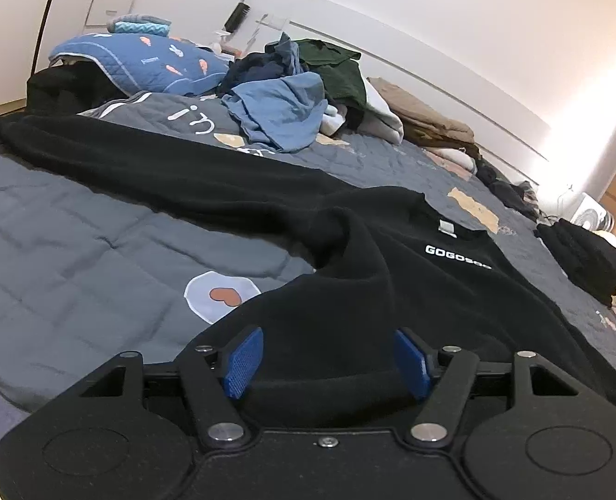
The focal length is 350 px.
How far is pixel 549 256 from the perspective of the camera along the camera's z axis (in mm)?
930

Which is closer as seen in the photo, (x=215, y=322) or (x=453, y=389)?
(x=453, y=389)

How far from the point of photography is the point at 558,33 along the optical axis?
129.3 centimetres

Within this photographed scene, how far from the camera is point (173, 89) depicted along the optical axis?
0.726 meters

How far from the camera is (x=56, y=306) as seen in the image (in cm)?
19.7

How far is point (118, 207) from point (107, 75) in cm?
56.9

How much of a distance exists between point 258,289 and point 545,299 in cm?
55.0

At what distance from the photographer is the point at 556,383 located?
71mm

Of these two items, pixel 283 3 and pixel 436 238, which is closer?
pixel 436 238

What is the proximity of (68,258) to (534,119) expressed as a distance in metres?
2.133

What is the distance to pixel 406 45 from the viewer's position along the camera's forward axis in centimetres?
153.2

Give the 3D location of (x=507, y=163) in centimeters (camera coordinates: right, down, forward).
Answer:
(113.7, -50.0, 170.6)

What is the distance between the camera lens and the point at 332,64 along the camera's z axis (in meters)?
0.977

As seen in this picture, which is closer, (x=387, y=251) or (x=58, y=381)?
(x=58, y=381)

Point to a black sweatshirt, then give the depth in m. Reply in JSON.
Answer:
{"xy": [365, 295], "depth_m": 0.289}

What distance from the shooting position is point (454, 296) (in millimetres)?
420

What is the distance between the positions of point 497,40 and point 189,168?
1867mm

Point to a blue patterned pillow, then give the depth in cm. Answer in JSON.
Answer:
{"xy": [143, 59], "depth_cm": 68.9}

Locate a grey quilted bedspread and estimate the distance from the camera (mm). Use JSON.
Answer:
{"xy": [64, 249], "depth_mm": 239}

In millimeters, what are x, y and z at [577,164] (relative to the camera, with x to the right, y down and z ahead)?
(1682, -540, 1639)
